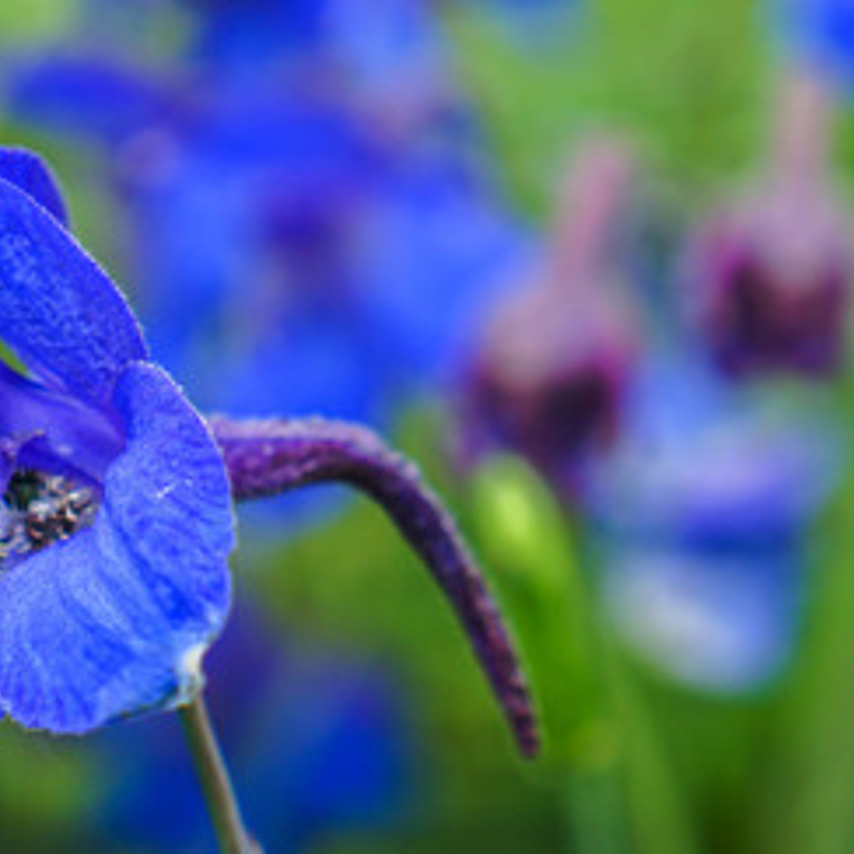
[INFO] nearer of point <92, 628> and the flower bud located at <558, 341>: point <92, 628>
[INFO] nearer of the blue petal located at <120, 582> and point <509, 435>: blue petal located at <120, 582>
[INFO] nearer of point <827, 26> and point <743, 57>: point <827, 26>
